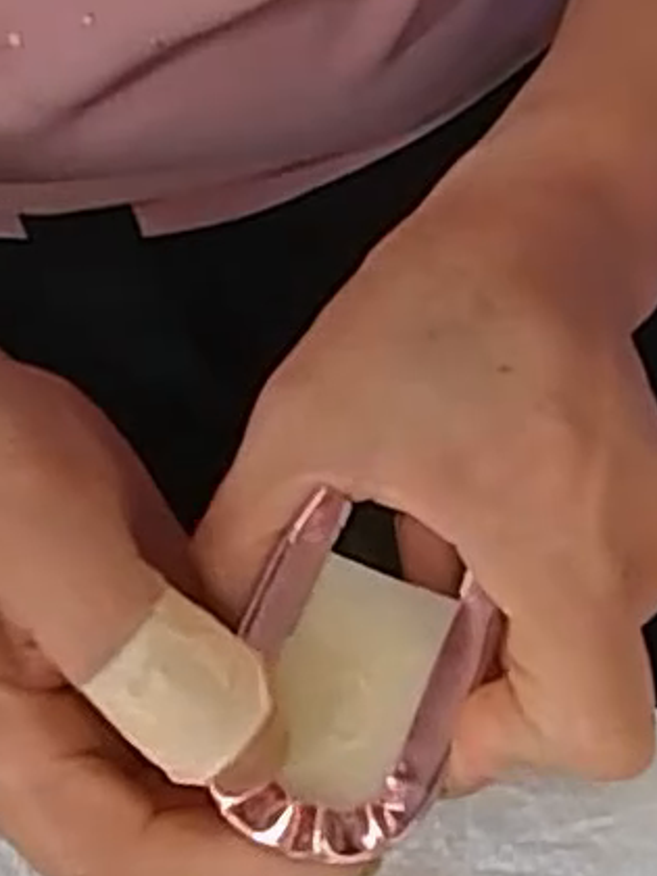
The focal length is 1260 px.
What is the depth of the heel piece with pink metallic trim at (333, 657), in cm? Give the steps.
Edge pixels: (350, 500), (217, 808)
Real size ≈ 5.5 cm
Size in pixels = √((350 − 217)² + (808 − 500)²) = 335 px
Depth = focal length × real size ÷ size in pixels = 1260 × 5.5 ÷ 335 = 20.7 cm
